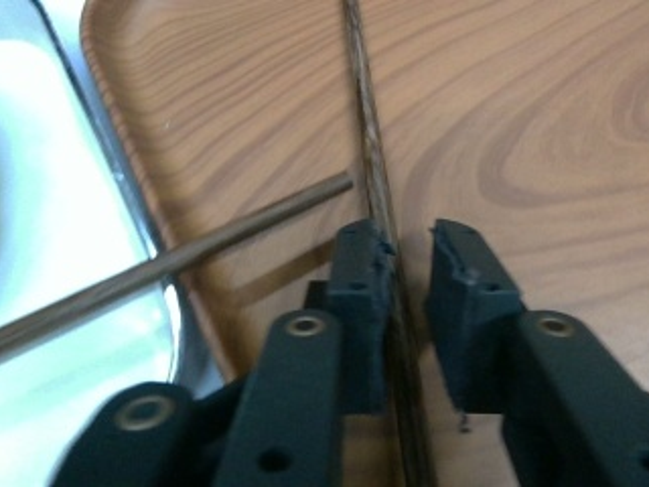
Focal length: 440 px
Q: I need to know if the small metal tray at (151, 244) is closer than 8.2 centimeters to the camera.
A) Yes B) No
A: B
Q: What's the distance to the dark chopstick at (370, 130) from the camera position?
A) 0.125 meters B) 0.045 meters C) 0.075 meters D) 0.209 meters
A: A
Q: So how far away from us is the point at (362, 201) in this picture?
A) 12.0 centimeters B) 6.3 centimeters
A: A
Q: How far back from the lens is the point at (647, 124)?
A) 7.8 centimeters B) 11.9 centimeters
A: B
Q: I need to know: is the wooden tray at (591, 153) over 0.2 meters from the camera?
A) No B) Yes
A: A
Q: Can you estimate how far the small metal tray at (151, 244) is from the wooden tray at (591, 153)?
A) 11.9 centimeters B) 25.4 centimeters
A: A
